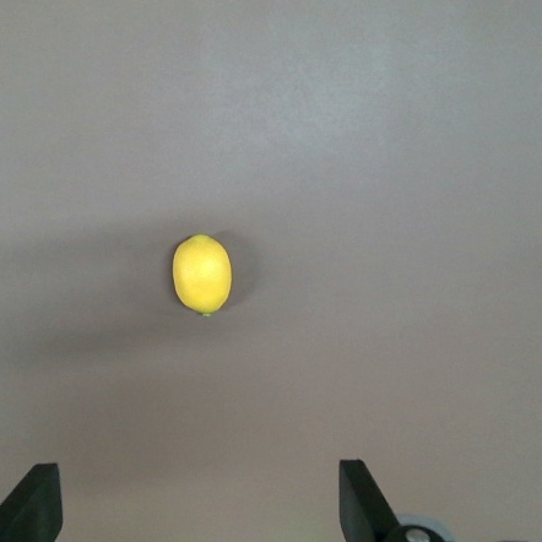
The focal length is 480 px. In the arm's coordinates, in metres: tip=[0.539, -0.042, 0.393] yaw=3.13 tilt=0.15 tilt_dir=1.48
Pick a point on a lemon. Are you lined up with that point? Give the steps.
Lemon: at (200, 263)
Spot straight below the gripper: (222, 264)
Error right in the picture ≈ -0.023 m
Error up in the picture ≈ 0.003 m
Picture right, in the arm's axes = (cos(yaw), sin(yaw)) = (cos(3.13), sin(3.13)) = (-1.000, 0.012)
Picture up, in the arm's axes = (-sin(yaw), cos(yaw)) = (-0.012, -1.000)
Move = error right * picture right + error up * picture up = -0.023 * (-1.000, 0.012) + 0.003 * (-0.012, -1.000) = (0.023, -0.003) m
Goal = tip + move = (0.539, -0.042) + (0.023, -0.003) = (0.562, -0.045) m
Distance to move = sqrt(0.023^2 + (-0.003)^2) = 0.023 m
Lined up (within 0.02 m)? 0.023 >= 0.02, so no
